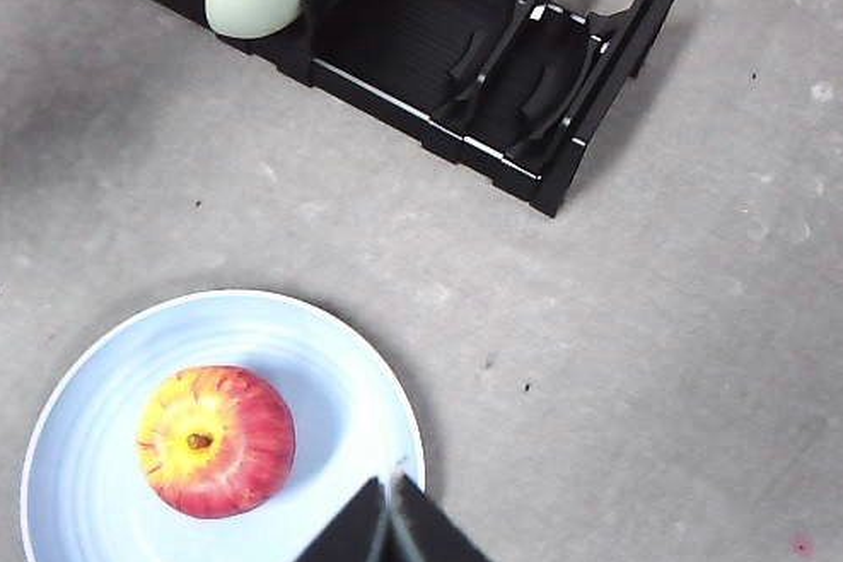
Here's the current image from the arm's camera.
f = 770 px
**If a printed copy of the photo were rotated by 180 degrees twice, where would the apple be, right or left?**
left

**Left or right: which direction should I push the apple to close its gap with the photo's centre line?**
right

